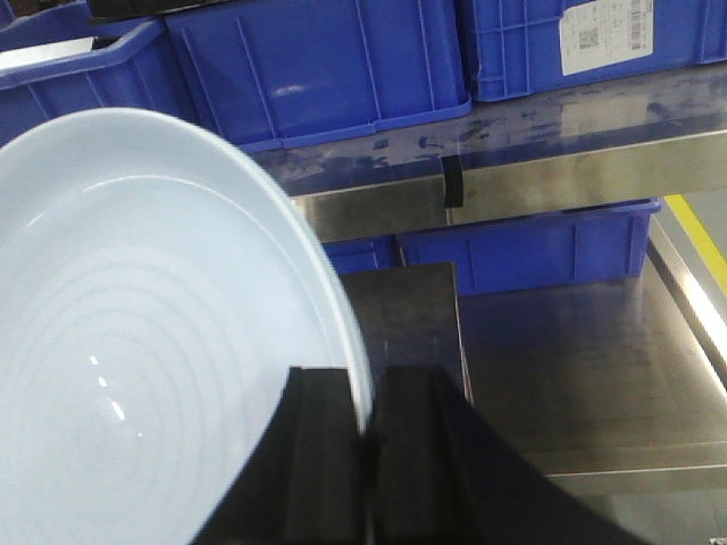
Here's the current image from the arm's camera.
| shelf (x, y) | column 568, row 177 |
